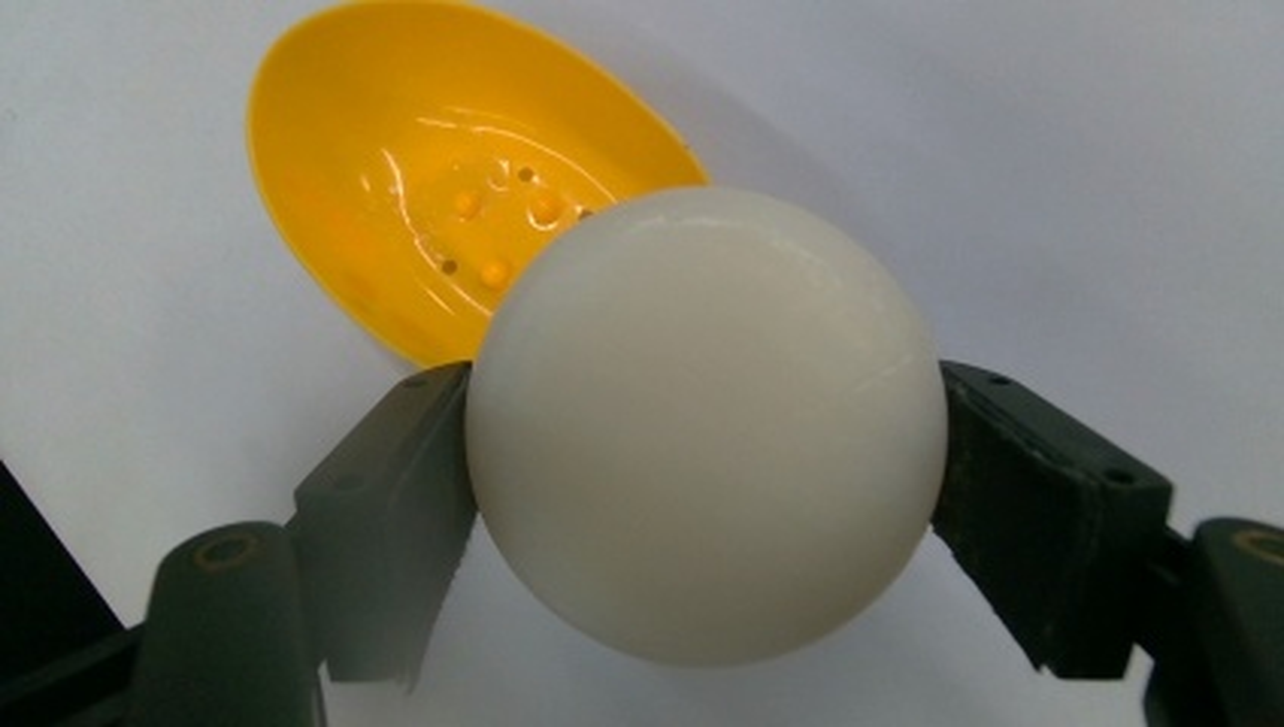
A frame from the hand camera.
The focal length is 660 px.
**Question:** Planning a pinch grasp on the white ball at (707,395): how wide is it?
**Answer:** 5.8 cm

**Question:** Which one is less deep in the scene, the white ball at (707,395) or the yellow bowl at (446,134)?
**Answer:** the white ball

